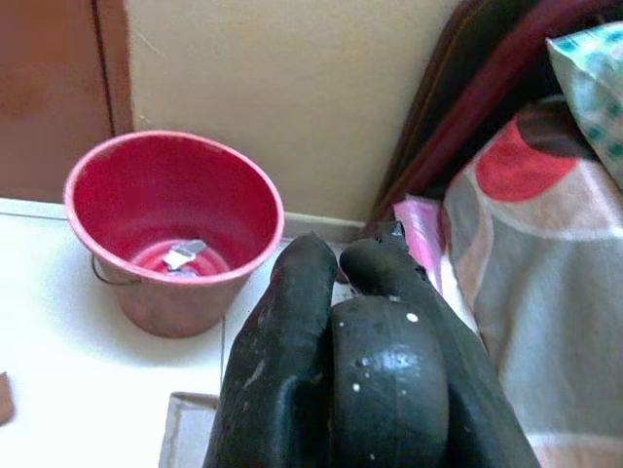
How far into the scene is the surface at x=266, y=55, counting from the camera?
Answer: Approx. 22.1 in
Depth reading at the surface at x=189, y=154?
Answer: Approx. 25.7 in
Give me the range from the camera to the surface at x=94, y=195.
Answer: Approx. 23.3 in
